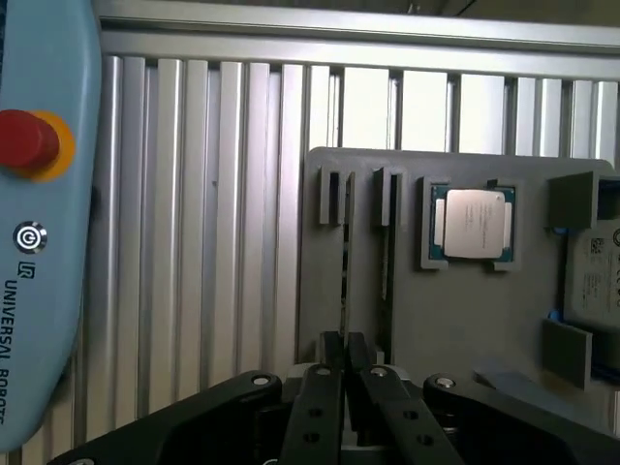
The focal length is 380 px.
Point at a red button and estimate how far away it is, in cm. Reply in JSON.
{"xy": [29, 140], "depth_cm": 18.3}
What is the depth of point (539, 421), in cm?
8.3
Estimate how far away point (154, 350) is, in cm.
24.6
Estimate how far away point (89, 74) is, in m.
0.205
